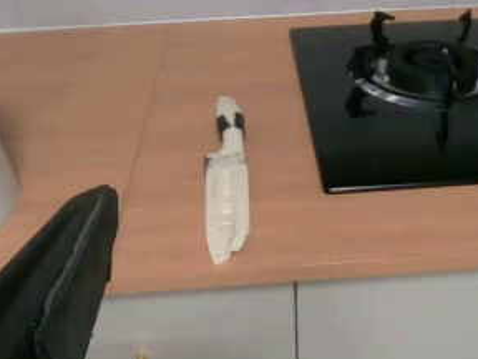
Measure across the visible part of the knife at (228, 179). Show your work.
Actual span ≈ 4.0 cm
Edges: (206, 180), (246, 179)
Span in the image = sqrt((246 - 206)^2 + (180 - 179)^2) = 40 px
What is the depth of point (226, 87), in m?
0.73
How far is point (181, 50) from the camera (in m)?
0.82
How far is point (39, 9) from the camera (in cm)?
89.5
